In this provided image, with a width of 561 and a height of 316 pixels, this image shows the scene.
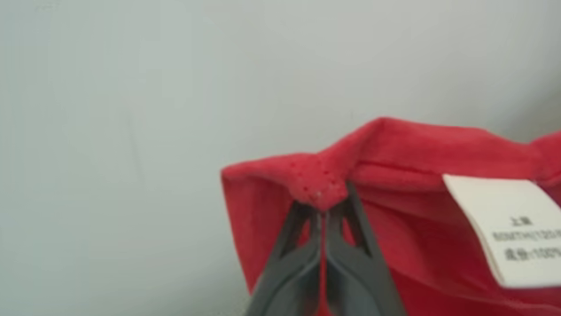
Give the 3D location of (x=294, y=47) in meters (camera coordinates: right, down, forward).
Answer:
(0.016, -0.119, 0.463)

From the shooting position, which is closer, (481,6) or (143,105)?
(143,105)

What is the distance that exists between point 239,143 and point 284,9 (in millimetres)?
148

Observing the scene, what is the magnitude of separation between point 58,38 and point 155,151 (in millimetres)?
128

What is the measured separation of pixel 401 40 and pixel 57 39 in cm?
36.8

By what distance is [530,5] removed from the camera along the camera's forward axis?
58.6cm

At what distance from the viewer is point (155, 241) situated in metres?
0.46

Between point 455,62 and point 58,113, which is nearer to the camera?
point 58,113

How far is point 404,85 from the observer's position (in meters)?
0.54

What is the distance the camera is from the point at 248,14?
1.423 ft

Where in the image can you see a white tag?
[522,242]

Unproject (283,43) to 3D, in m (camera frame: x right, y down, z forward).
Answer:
(0.004, -0.121, 0.456)

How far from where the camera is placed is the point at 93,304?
1.469 feet

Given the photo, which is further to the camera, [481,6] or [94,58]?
[481,6]

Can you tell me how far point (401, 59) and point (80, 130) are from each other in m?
0.37

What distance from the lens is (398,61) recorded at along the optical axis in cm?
52.2

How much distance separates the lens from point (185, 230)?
469mm

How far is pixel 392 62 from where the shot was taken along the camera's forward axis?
0.52 meters
